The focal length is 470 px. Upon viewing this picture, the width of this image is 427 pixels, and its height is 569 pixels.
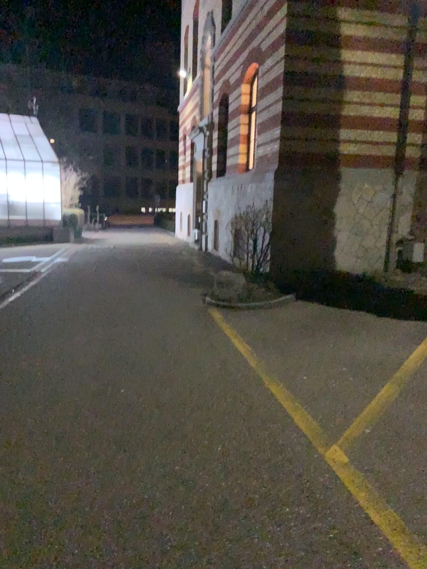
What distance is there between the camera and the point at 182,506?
2.48 meters

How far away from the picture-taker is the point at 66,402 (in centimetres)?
384

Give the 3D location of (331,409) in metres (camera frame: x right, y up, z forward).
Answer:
(0.93, -1.02, 3.68)

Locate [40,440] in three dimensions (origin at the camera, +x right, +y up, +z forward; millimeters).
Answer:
(-1175, -1103, 3219)

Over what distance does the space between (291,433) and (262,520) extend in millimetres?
963

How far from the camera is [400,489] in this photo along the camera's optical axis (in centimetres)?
262

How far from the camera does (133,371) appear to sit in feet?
14.9

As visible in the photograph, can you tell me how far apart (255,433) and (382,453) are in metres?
0.83

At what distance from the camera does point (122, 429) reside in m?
3.37

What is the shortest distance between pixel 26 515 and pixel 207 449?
3.71 ft

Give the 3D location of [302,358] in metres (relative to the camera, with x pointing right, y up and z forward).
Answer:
(0.93, -0.82, 4.87)

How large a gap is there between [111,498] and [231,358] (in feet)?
8.34

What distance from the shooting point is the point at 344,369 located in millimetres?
4531

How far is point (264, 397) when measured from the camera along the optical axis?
3.88 metres

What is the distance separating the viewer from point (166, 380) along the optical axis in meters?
4.33

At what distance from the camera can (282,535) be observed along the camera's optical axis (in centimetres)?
226
